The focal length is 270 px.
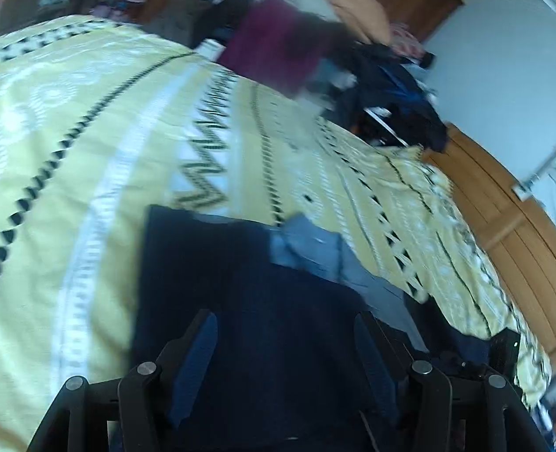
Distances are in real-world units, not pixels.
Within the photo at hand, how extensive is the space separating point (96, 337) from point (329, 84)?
1620 millimetres

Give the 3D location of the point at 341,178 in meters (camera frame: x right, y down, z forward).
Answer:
(0.187, -0.141, 0.775)

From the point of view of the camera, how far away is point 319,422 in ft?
0.679

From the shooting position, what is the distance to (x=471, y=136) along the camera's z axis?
3.983ft

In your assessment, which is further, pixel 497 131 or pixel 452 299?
pixel 497 131

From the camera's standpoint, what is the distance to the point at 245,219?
1.251 ft

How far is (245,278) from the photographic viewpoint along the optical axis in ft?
0.962

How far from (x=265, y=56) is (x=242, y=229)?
1.206 meters

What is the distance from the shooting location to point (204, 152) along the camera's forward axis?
0.437 m

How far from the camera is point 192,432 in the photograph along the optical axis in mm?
153

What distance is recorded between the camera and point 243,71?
3.917 ft

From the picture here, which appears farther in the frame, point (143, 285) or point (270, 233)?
point (270, 233)

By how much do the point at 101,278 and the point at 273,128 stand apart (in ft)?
2.089

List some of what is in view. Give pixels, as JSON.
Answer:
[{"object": "yellow patterned bedspread", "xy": [49, 150]}]

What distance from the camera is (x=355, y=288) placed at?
425 mm

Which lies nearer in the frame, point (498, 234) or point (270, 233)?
point (270, 233)

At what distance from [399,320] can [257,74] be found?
49.95 inches

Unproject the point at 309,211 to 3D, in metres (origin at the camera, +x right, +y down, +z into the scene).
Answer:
(0.062, -0.029, 0.531)
